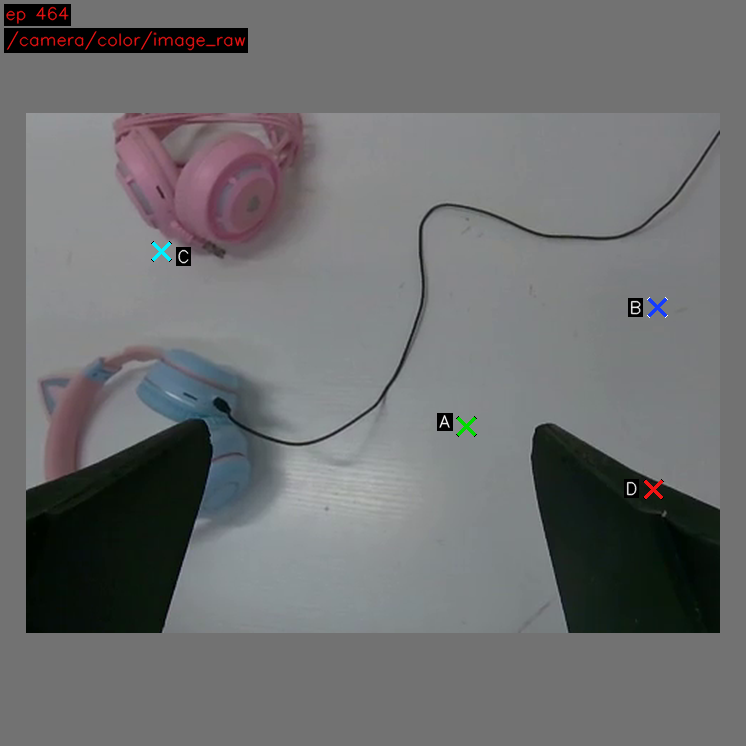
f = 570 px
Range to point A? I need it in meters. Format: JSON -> {"estimate_m": 0.471}
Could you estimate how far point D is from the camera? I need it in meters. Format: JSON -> {"estimate_m": 0.097}
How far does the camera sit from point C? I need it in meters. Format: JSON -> {"estimate_m": 0.595}
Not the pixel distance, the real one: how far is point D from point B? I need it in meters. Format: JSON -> {"estimate_m": 0.418}
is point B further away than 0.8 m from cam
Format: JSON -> {"estimate": false}
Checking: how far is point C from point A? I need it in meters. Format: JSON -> {"estimate_m": 0.369}
